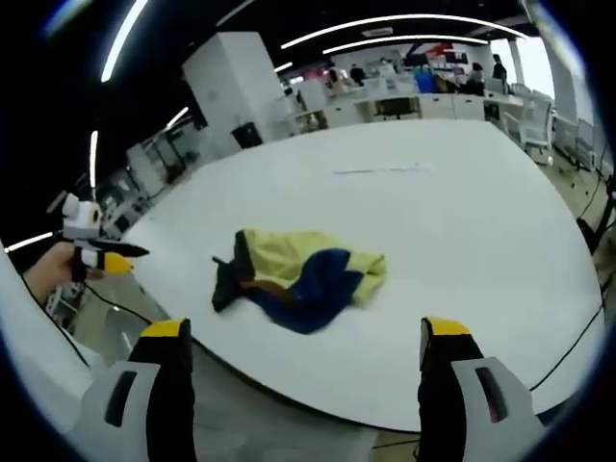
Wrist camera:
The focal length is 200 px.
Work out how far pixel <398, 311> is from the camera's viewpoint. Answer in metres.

0.24 metres

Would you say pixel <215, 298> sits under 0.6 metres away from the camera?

yep

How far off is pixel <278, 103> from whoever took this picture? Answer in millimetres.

2441 millimetres

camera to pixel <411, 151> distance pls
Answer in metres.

0.58 metres

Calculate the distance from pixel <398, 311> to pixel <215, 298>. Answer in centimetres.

32 centimetres

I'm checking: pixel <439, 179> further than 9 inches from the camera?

yep

